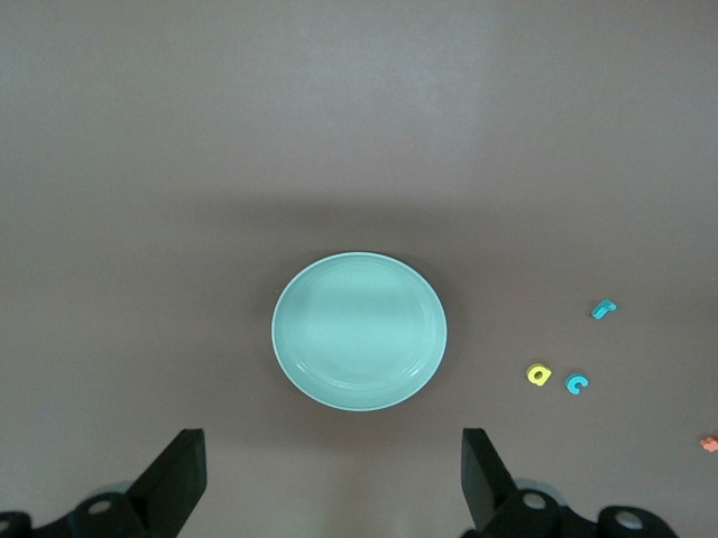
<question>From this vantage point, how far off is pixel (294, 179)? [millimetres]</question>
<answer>467 mm</answer>
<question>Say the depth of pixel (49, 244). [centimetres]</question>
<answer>49.1 cm</answer>
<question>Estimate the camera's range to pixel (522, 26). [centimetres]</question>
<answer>42.1 cm</answer>
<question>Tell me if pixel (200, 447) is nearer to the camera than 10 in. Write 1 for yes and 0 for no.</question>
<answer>1</answer>
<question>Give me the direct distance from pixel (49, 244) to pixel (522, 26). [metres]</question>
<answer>0.557 m</answer>
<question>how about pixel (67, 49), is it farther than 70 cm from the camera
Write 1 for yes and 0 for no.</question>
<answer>0</answer>
